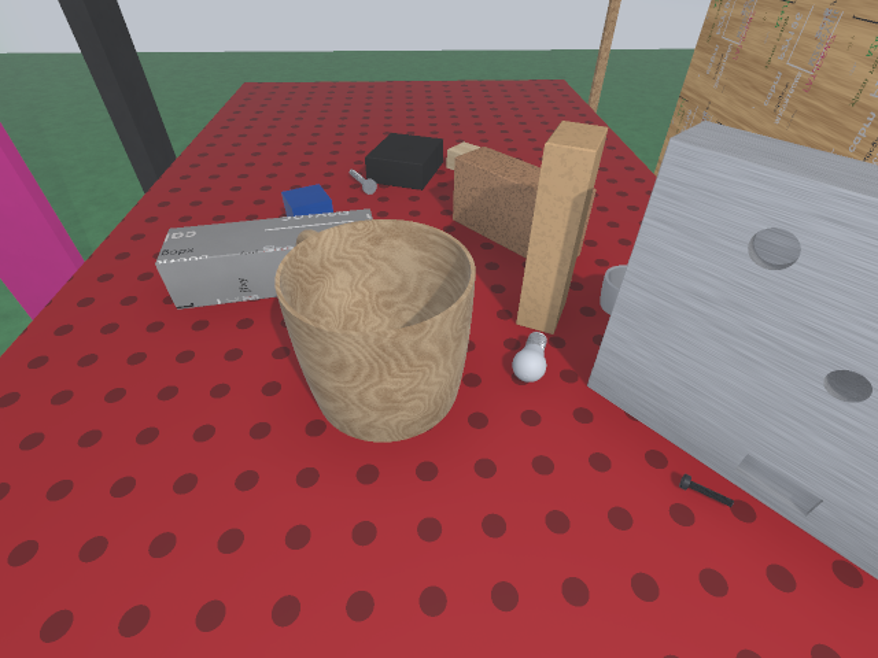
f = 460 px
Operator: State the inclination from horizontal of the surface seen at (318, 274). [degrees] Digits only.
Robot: 89
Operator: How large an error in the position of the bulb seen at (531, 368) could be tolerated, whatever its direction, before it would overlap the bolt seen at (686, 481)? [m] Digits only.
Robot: 0.087
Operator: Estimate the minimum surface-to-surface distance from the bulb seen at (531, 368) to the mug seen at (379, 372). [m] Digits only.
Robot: 0.031
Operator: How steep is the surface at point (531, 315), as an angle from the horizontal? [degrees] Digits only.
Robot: 90
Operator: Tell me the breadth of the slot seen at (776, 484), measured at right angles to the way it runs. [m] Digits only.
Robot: 0.014
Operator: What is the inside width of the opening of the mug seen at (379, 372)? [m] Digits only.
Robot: 0.091
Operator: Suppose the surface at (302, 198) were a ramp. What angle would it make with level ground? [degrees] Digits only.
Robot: 1
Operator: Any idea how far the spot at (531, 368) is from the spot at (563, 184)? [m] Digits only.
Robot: 0.102
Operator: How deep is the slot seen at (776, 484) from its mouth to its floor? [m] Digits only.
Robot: 0.004
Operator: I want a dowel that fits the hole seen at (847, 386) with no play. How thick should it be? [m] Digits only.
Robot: 0.014
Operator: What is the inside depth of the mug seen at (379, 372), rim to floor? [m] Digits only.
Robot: 0.080
